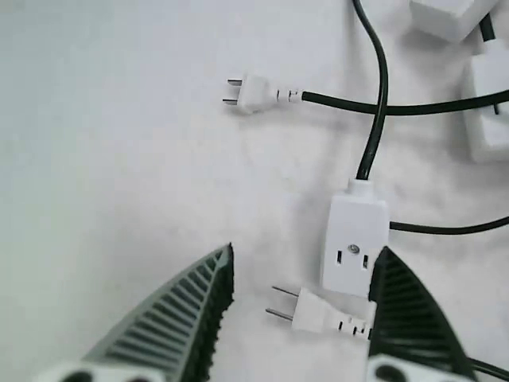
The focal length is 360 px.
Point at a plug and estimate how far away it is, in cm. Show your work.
Location: (258, 95)
Edge pixels: (259, 110), (267, 80)
Span in pixels = sqrt((267 - 259)^2 + (110 - 80)^2) = 31 px
True span: about 1.6 cm
Distance = focal length * true span / span in pixels = 360 * 1.6 / 31 = 18.6 cm
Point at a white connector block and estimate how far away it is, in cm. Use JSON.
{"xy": [449, 20], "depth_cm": 15.2}
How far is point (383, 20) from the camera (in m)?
0.18
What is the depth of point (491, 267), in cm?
15.9
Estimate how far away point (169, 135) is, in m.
0.21
